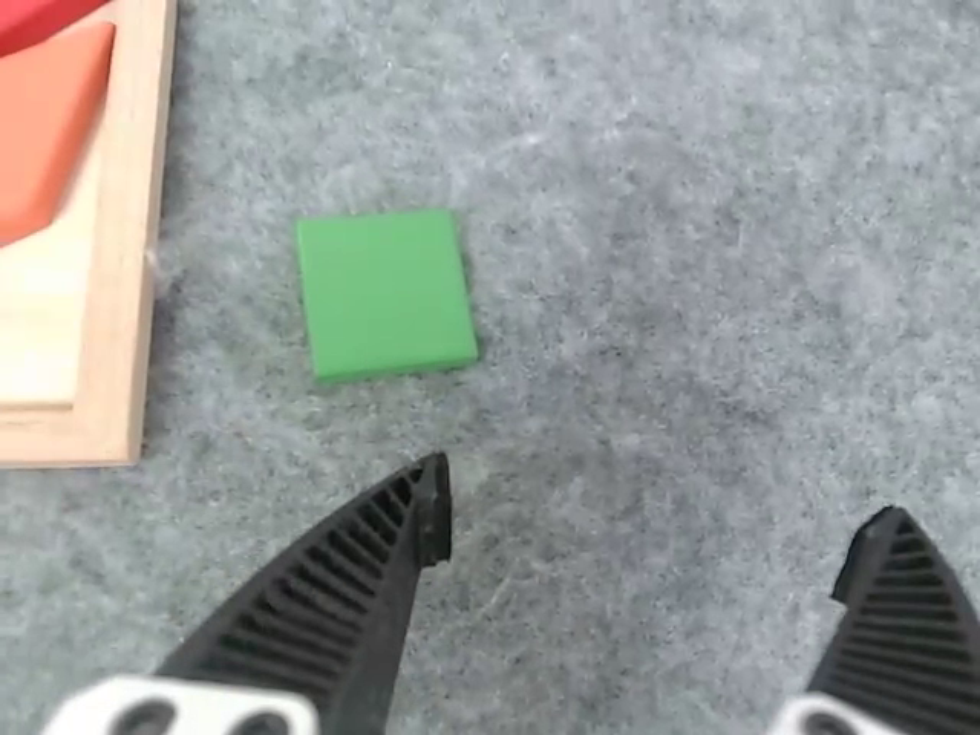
how wide is the green square at (x=385, y=296), more than 6 cm? Answer yes or no.
No.
What depth does the camera see the green square at (x=385, y=296) at?
15.3 cm.
